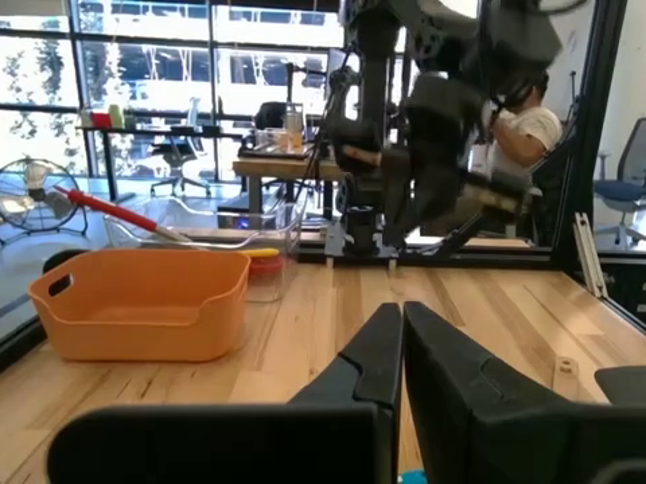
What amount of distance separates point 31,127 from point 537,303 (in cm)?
456.0

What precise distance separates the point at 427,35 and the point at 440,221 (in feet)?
0.640

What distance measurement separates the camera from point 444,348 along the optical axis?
7.6 cm

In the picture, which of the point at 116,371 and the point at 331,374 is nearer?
the point at 331,374

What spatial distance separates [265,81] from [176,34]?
83.3 centimetres

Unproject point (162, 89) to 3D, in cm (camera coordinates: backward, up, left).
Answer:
(-394.6, 133.2, 139.0)

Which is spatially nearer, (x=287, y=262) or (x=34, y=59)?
(x=287, y=262)

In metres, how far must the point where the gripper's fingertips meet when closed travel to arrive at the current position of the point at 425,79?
0.288

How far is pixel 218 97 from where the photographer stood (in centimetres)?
394.1

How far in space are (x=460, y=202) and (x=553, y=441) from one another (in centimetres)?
36.5

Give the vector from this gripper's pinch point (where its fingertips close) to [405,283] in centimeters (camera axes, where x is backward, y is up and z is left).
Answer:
(-56.7, -4.4, -11.0)

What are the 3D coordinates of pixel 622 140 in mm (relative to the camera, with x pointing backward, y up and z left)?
(-3363, 840, -2467)

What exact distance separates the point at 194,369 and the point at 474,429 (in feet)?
1.436

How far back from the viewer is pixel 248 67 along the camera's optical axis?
3.882m

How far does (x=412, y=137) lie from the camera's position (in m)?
0.376

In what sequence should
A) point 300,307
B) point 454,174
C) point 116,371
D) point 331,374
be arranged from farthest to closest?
1. point 300,307
2. point 116,371
3. point 454,174
4. point 331,374

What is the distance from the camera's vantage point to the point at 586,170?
68.7 centimetres

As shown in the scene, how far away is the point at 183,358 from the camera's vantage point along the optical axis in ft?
1.498

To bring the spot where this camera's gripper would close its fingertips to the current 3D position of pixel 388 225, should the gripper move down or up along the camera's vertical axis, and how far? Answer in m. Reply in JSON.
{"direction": "up", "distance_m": 0.034}

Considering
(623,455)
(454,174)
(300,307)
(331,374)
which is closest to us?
(623,455)

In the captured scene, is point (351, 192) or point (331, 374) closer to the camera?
point (331, 374)

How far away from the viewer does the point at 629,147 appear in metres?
3.242

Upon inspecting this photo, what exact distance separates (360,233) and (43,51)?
4301mm

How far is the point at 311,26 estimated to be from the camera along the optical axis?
3.807m

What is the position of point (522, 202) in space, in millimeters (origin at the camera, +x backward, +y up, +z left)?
(-351, 33, -167)

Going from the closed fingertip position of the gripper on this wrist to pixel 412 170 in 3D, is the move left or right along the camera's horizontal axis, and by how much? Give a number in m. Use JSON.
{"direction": "right", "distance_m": 0.059}

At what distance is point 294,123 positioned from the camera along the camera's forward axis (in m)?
2.280
